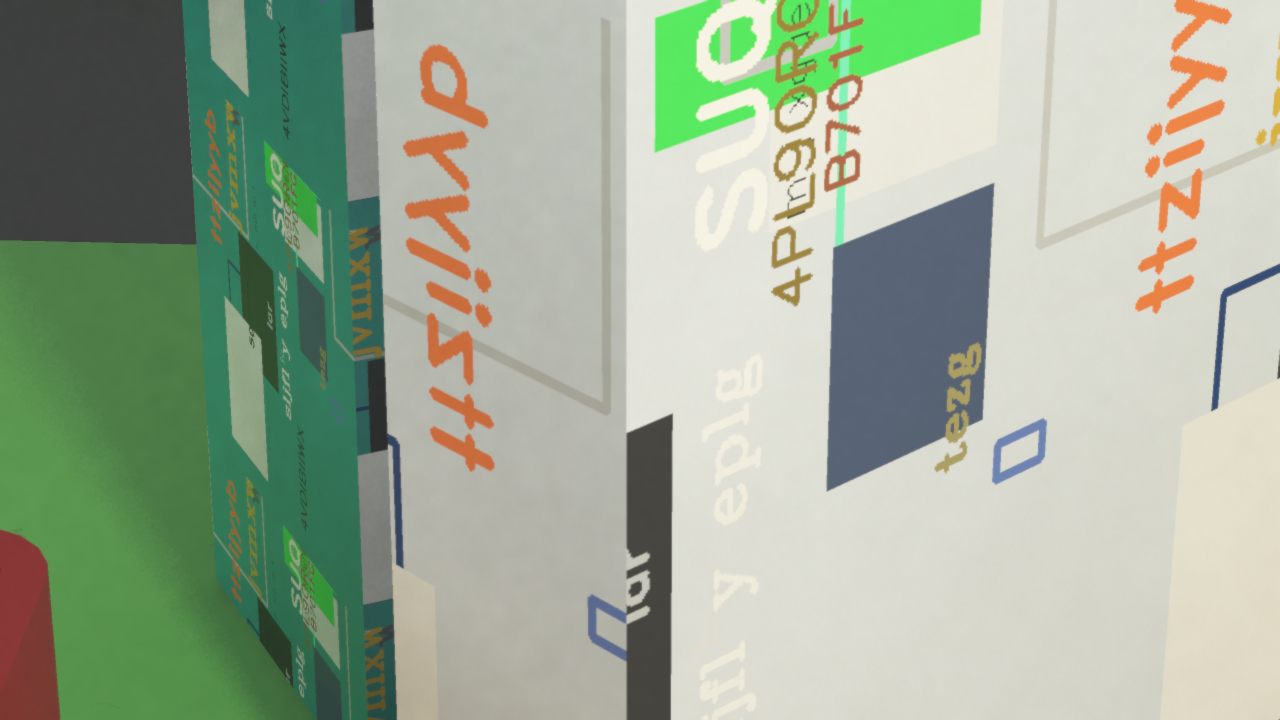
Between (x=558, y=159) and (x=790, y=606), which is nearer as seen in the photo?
(x=558, y=159)

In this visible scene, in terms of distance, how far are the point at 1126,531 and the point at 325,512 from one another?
0.137 metres

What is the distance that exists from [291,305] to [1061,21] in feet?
0.497

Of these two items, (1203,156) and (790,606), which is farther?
(1203,156)

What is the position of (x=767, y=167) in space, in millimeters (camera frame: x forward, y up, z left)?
(502, 27, -18)

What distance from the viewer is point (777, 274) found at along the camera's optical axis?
1.678ft

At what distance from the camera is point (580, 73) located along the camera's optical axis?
484 mm

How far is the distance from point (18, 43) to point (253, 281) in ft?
1.341

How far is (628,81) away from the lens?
1.565 feet

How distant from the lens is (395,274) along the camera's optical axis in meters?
0.530

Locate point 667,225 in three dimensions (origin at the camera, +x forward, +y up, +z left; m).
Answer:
(0.492, 0.018, -0.004)

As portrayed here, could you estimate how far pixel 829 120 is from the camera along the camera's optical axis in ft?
1.667

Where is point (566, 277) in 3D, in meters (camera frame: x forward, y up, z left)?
(0.500, 0.011, 0.010)

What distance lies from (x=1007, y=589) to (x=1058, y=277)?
0.053 meters

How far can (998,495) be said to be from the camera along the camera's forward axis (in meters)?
0.566

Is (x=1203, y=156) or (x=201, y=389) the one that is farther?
(x=201, y=389)

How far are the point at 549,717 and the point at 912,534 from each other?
0.064 m

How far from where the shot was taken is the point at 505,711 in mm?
544

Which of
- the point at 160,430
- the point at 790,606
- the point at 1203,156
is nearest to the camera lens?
the point at 790,606

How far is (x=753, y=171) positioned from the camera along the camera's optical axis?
0.500m

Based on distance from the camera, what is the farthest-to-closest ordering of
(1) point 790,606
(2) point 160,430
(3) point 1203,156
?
(2) point 160,430
(3) point 1203,156
(1) point 790,606

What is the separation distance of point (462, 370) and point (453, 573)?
0.036 metres

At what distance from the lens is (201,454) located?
2.443ft
